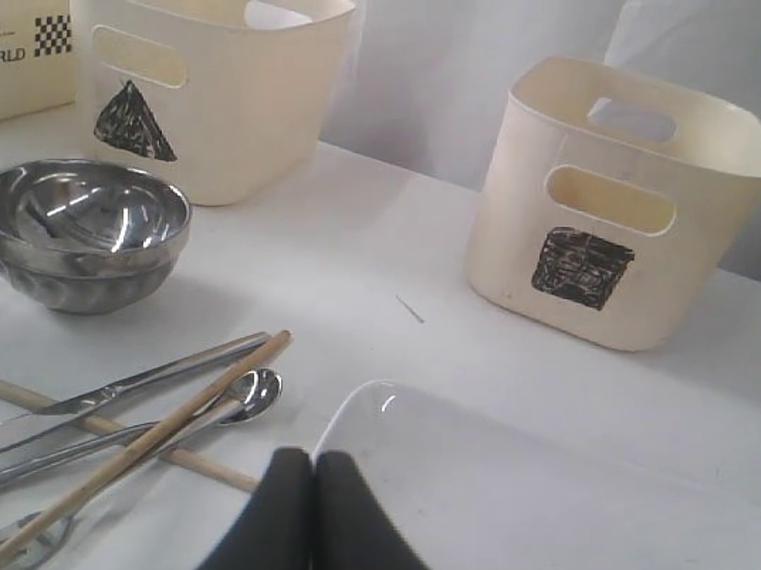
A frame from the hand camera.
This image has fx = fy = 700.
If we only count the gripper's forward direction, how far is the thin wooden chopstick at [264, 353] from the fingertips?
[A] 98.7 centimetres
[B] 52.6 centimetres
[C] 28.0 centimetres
[C] 28.0 centimetres
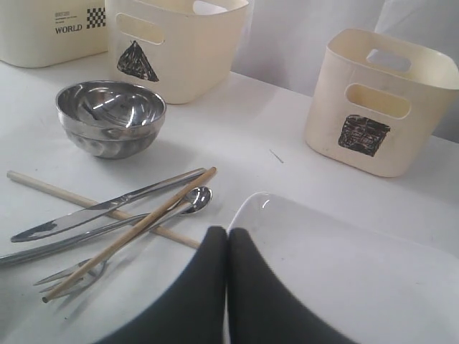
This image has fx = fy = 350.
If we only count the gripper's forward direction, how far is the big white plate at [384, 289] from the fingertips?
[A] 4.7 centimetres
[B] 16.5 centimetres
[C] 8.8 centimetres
[B] 16.5 centimetres
